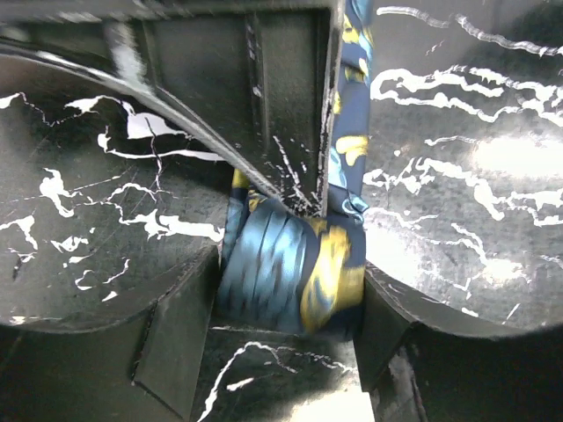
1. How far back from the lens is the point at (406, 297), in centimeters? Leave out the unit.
9
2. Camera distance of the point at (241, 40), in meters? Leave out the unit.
0.10
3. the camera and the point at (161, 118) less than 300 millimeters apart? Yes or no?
Yes
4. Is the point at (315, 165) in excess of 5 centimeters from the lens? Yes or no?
Yes
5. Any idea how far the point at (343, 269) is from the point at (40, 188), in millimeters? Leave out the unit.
134
